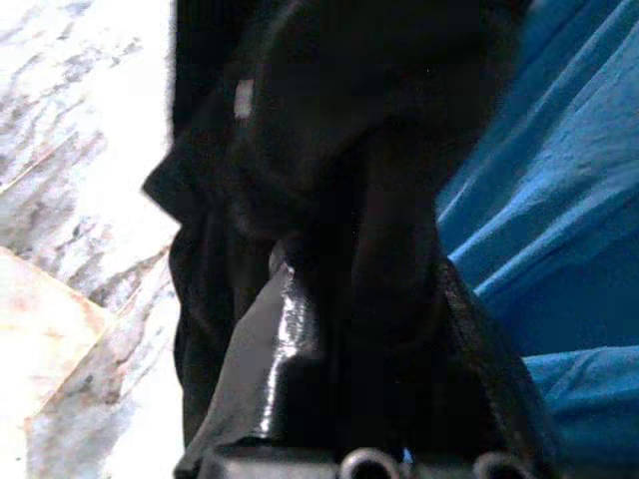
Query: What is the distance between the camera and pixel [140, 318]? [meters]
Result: Approx. 0.736 m.
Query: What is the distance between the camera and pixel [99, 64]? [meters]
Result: Approx. 0.931 m.
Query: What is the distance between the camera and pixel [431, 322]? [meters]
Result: Approx. 0.060 m.
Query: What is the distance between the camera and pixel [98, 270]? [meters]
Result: Approx. 0.752 m.
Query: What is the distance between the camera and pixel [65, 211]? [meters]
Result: Approx. 0.782 m.
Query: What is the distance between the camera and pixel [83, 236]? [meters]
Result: Approx. 0.771 m.
